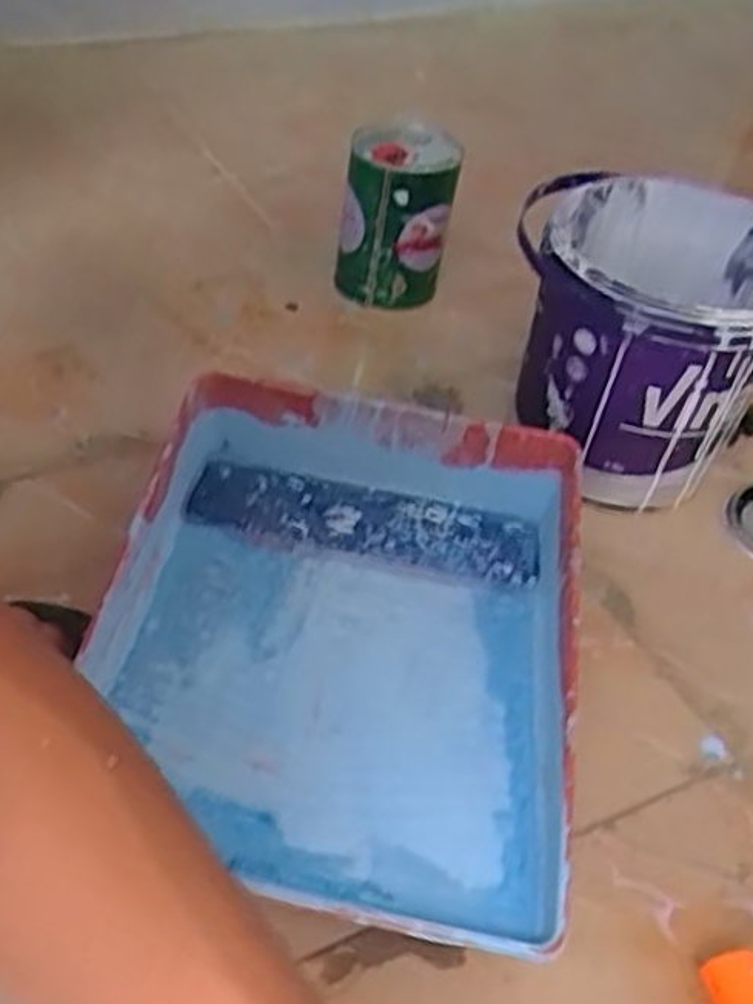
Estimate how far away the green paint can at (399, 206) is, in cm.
95.2
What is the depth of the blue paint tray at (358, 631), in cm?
62.8
